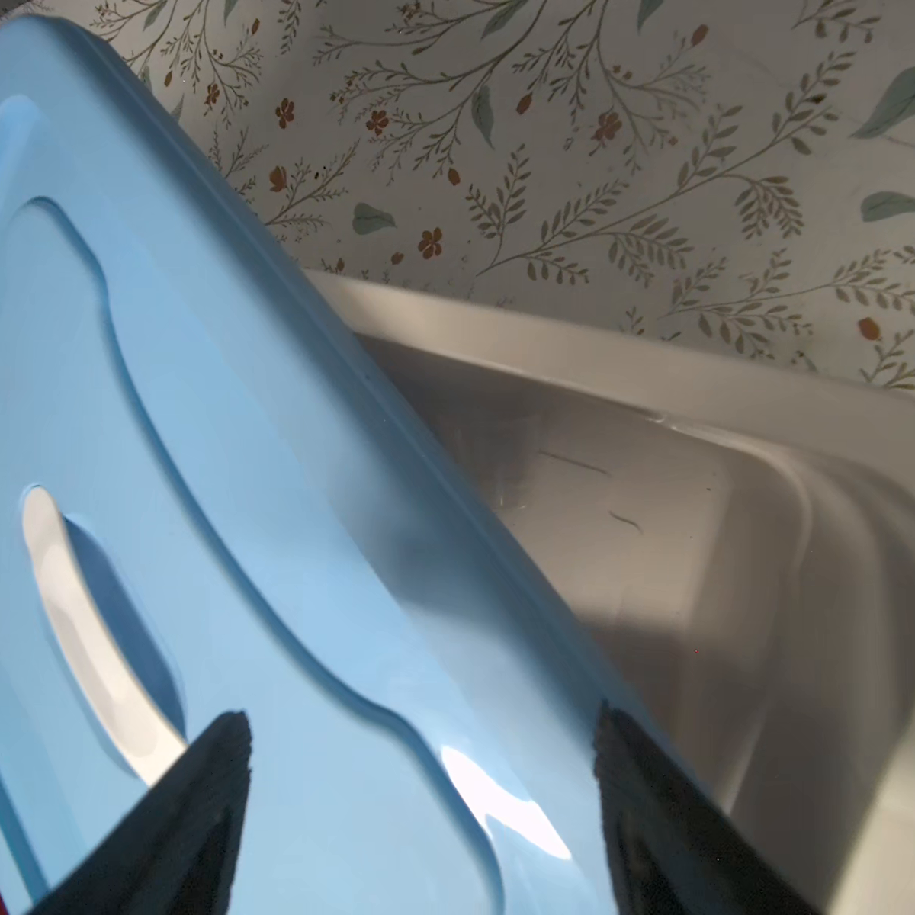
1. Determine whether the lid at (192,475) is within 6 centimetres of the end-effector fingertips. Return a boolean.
false
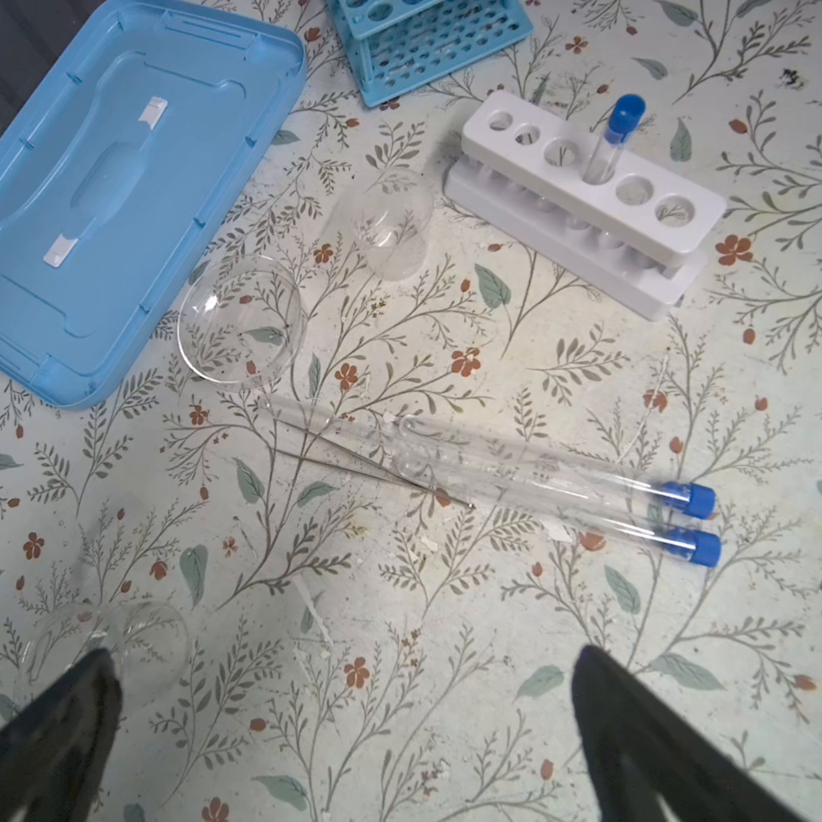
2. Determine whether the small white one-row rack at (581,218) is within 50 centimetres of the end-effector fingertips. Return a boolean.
true
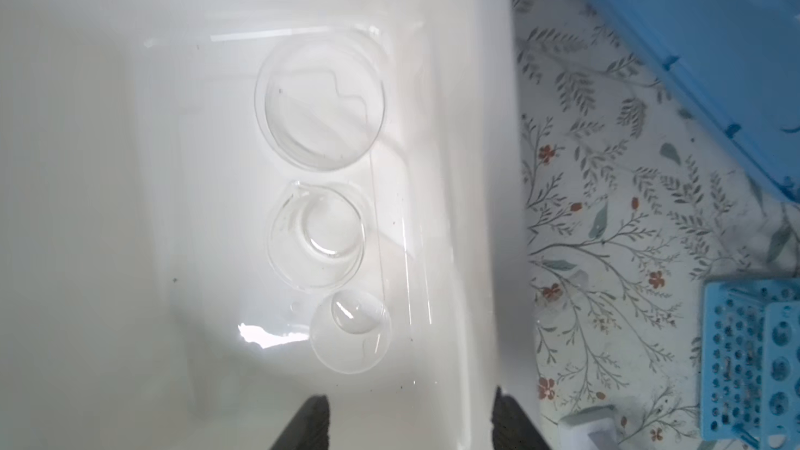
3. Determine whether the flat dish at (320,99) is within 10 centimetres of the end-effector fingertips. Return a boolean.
false
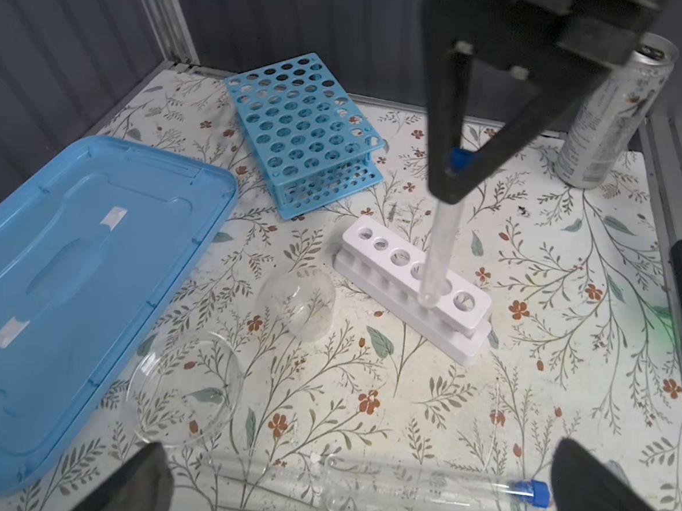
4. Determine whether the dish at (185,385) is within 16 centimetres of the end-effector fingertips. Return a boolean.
false
